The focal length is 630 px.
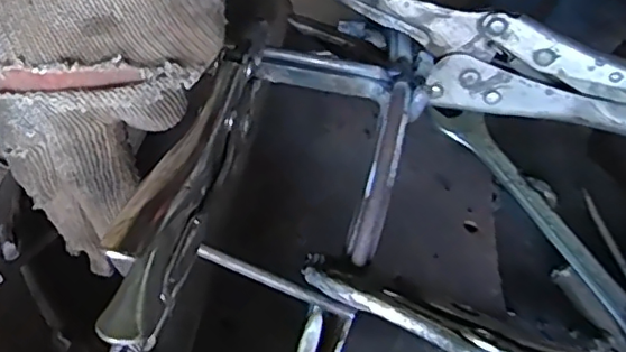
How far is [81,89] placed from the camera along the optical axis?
0.191m

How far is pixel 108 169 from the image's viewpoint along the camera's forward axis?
0.210 m

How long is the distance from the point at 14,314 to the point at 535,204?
0.304 m

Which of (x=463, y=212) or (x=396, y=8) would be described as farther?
(x=463, y=212)

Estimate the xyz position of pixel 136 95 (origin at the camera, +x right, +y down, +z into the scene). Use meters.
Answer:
(-0.058, -0.026, 0.199)

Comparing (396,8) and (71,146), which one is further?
(396,8)

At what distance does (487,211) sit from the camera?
0.406 metres

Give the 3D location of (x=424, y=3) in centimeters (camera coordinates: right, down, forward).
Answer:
(4.8, -7.6, 28.2)

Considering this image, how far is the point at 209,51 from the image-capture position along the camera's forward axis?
0.701 ft

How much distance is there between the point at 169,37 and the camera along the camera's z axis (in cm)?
19.9

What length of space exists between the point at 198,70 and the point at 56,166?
59 millimetres

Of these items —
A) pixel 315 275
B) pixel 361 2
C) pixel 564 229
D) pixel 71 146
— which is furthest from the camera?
pixel 564 229

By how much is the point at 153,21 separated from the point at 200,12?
18 mm

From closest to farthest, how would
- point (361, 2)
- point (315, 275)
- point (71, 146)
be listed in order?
point (71, 146) < point (315, 275) < point (361, 2)

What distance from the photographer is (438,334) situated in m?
0.215

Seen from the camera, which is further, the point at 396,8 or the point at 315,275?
the point at 396,8

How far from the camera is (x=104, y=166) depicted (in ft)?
0.684

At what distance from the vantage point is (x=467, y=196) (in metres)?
0.411

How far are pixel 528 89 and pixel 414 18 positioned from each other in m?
0.060

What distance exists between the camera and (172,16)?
7.69 inches

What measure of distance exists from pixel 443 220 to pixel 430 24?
5.89 inches

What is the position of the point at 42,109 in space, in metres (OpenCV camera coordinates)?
(-0.087, -0.021, 0.192)

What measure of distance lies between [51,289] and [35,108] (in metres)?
0.127
